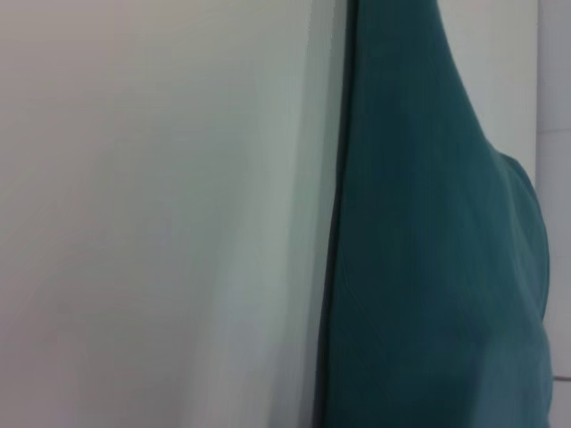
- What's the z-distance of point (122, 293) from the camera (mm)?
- It's 117 millimeters away.
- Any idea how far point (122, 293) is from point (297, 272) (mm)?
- Just about 77 millimeters.
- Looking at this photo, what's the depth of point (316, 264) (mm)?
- I'd say 196 millimeters.
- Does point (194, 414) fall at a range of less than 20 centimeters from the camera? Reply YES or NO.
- YES
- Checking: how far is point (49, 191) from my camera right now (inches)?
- 4.1 inches, roughly.
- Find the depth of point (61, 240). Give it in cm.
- 10.5 centimeters.
